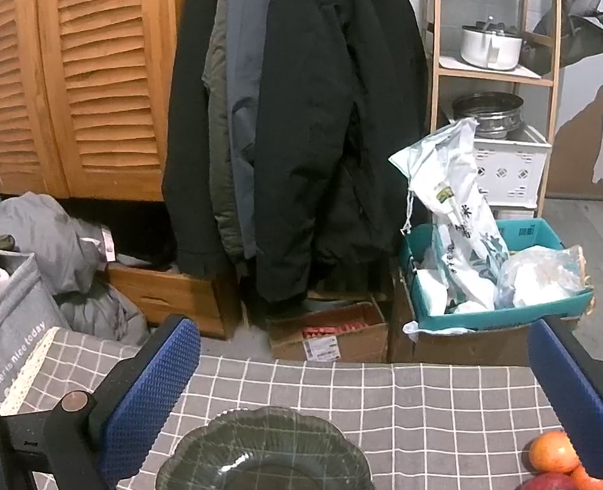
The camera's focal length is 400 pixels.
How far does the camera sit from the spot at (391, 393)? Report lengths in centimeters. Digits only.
47.6
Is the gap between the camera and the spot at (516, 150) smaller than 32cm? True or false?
False
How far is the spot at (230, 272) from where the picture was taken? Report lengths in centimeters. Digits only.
102.1
